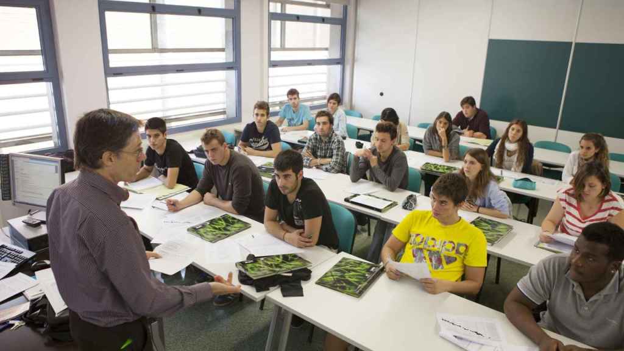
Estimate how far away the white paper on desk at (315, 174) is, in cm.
448.0
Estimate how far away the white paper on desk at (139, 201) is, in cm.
354.9
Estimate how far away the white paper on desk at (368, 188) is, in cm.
409.0
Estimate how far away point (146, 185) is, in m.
3.96
